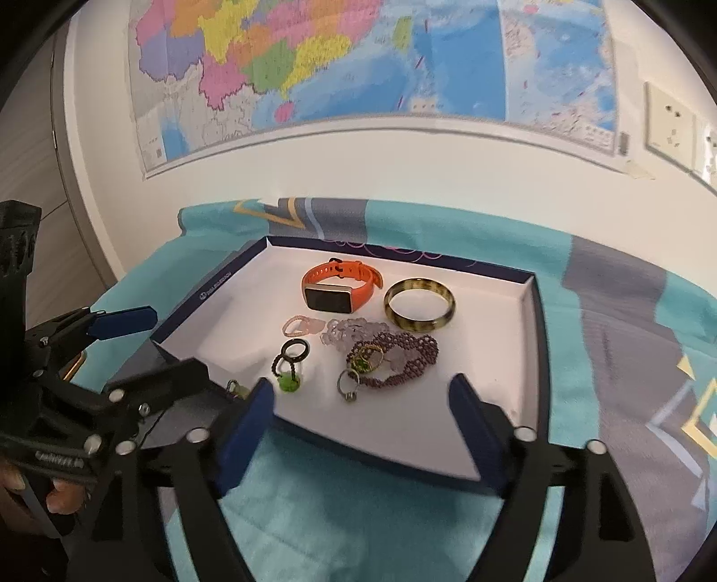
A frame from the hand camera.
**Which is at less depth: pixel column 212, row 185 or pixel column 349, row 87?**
Pixel column 349, row 87

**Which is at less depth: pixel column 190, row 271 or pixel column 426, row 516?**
Pixel column 426, row 516

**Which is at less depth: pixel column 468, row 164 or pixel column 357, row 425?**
Pixel column 357, row 425

